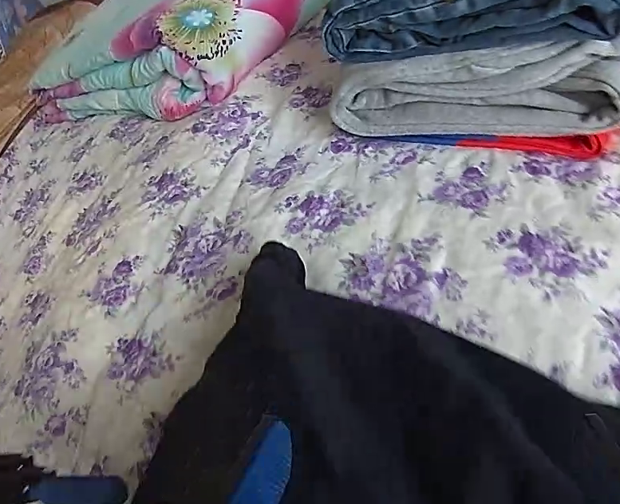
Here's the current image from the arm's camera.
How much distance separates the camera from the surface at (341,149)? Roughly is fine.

Close to 41cm.

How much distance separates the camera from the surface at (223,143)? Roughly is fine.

Close to 46cm.

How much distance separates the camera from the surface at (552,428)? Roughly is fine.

Close to 18cm.

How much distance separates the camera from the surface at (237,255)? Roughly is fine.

Close to 36cm.

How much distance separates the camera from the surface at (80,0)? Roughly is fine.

Close to 87cm.

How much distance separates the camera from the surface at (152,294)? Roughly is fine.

Close to 36cm.

